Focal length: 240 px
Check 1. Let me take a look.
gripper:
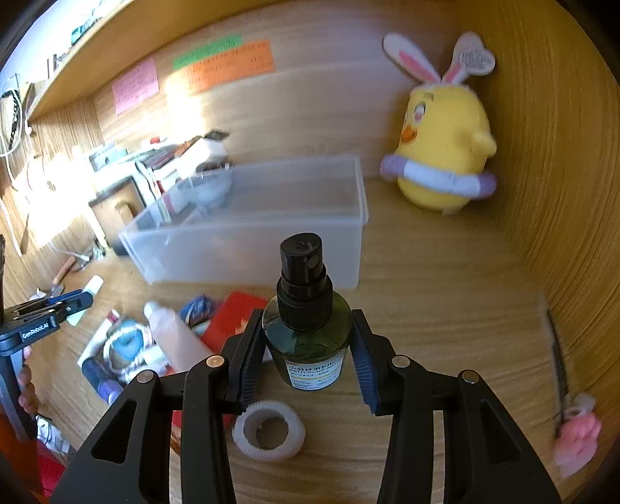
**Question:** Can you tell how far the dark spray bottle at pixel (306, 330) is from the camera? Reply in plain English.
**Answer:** The dark spray bottle at pixel (306, 330) has a depth from the camera of 9.2 cm.

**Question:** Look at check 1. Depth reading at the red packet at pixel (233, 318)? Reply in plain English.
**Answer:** The camera's distance to the red packet at pixel (233, 318) comes out to 17.4 cm.

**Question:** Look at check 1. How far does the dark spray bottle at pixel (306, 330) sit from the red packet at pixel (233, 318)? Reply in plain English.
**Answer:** Taking depth into account, the red packet at pixel (233, 318) and the dark spray bottle at pixel (306, 330) are 10.1 cm apart.

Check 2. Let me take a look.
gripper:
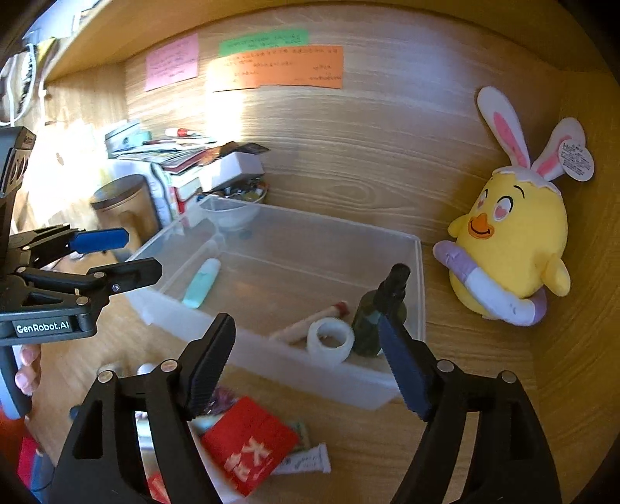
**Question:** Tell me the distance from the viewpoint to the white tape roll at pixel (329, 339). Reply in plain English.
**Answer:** The distance from the camera to the white tape roll at pixel (329, 339) is 21.4 cm.

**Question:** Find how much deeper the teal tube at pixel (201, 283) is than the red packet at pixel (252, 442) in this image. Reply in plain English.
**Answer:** The front-to-back separation from the red packet at pixel (252, 442) back to the teal tube at pixel (201, 283) is 12.7 cm.

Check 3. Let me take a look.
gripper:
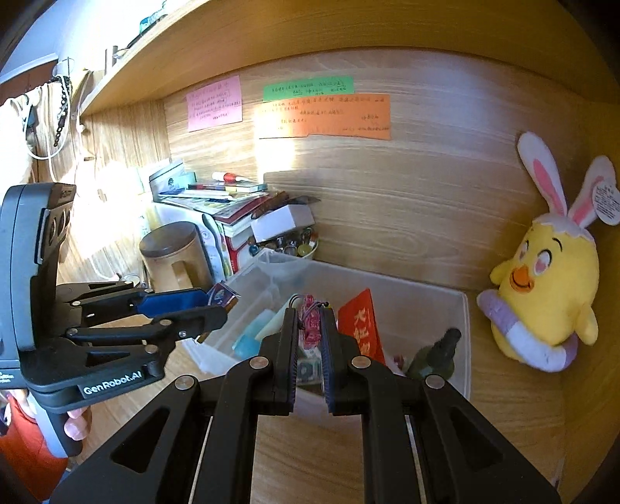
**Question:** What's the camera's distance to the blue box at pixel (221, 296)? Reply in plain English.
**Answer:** Seen from the camera, the blue box at pixel (221, 296) lies at a depth of 17.6 cm.

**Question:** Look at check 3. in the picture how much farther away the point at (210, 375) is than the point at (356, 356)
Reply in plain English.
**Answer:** Along the optical axis, the point at (210, 375) lies beyond the point at (356, 356) by 15.4 cm.

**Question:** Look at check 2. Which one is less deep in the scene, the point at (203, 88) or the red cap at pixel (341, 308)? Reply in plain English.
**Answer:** Looking at the point at (203, 88) and the red cap at pixel (341, 308), the camera sits closer to the red cap at pixel (341, 308).

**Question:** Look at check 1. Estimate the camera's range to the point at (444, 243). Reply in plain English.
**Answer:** The camera sees the point at (444, 243) at a depth of 24.1 cm.

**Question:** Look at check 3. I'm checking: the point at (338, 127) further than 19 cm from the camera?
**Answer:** Yes.

